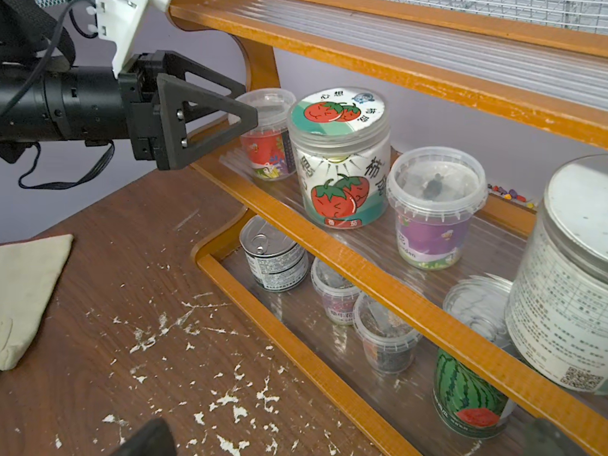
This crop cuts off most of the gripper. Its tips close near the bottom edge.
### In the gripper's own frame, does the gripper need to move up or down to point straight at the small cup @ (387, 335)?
down

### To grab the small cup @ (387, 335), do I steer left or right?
right

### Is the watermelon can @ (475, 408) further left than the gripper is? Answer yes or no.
no

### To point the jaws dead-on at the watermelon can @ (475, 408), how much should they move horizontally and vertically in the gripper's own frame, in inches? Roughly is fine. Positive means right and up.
[4, -6]

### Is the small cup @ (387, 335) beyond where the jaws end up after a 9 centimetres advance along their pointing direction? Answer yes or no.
yes

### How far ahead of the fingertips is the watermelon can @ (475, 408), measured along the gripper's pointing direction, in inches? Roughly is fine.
5

